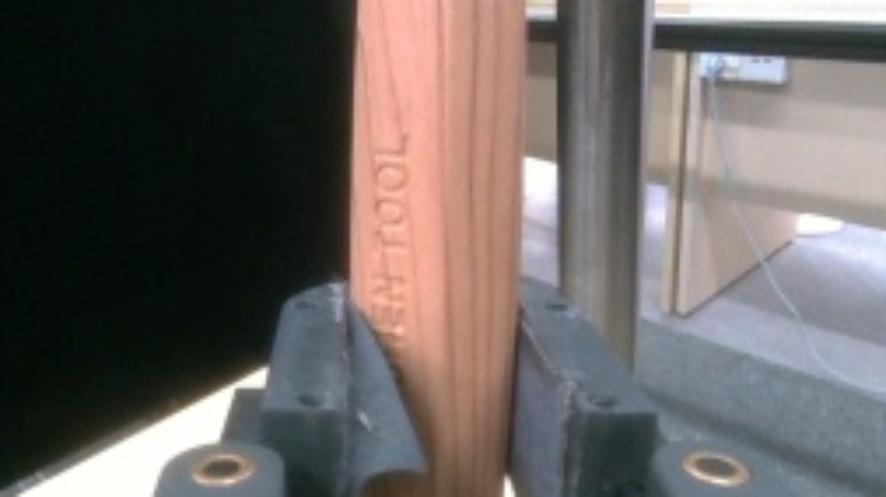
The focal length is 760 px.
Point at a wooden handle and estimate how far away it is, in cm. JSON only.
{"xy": [439, 68], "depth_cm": 8.3}
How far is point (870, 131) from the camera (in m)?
1.59
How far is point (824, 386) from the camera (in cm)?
185.2
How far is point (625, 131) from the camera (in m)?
0.16
